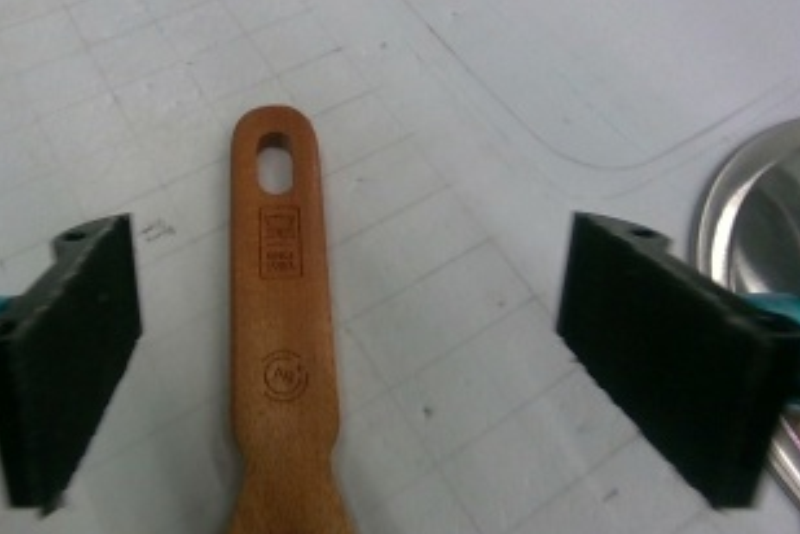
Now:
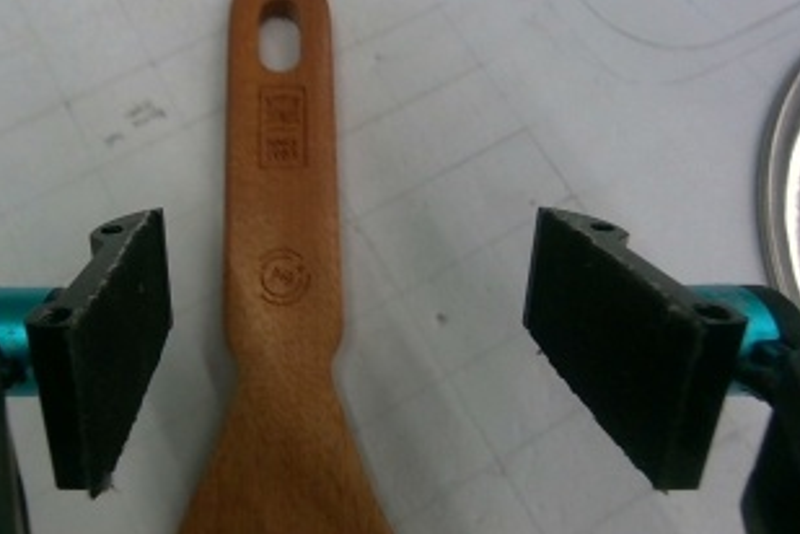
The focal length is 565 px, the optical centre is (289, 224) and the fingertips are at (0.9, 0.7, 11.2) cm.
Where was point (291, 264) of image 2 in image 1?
[291, 364]
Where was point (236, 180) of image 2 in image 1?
[240, 289]
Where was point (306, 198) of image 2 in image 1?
[303, 304]
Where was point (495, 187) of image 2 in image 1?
[467, 291]
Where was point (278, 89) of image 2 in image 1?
[275, 209]
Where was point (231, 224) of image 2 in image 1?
[237, 328]
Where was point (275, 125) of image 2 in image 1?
[274, 241]
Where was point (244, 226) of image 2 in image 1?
[249, 331]
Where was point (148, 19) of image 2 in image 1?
[160, 149]
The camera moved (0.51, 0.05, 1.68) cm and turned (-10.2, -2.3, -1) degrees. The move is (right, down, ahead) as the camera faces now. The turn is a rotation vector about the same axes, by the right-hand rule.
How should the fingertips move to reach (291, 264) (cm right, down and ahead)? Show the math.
In image 1: (291, 364)
Lens distortion: small
With the camera's turn undone = (291, 364) rotated by (10.2, 2.3, 1) degrees = (312, 261)
Parallax in x = 312 - 291 = 21 px
Pixels from centre = 312 - 289 = 23 px
Depth = (focal length * move right - pixels from centre * move ahead) / parallax = (565 * 0.51 - 23 * 1.68) / 21 = (288.15 - 38.64) / 21 = 249.51 / 21 = 11.9 cm
Right of the camera = (x - centre x) * depth / focal length = (291 - 289) * 11.9 / 565 = 0.0 cm
Down from the camera = (y - centre y) * depth / focal length = (264 - 224) * 11.9 / 565 = 0.8 cm
From the fingertips = (right, down, depth) - fingertips = (0.0, 0.8, 11.9) - (0.9, 0.7, 11.2) = (-0.9, 0.1, 0.7) cm
Between the fingers? maybe
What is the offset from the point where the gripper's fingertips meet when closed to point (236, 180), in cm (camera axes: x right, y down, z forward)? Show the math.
In image 1: (240, 289)
Lens distortion: small
With the camera's turn undone = (240, 289) rotated by (10.2, 2.3, 1) degrees = (263, 187)
Parallax in x = 263 - 236 = 27 px
Pixels from centre = 263 - 289 = -26 px
Depth = (focal length * move right - pixels from centre * move ahead) / parallax = (565 * 0.51 - (-26) * 1.68) / 27 = (288.15 - (-43.68)) / 27 = 331.83 / 27 = 12.3 cm
Right of the camera = (x - centre x) * depth / focal length = (236 - 289) * 12.3 / 565 = -1.2 cm
Down from the camera = (y - centre y) * depth / focal length = (180 - 224) * 12.3 / 565 = -1.0 cm
From the fingertips = (right, down, depth) - fingertips = (-1.2, -1.0, 12.3) - (0.9, 0.7, 11.2) = (-2.1, -1.7, 1.1) cm
Between the fingers? no
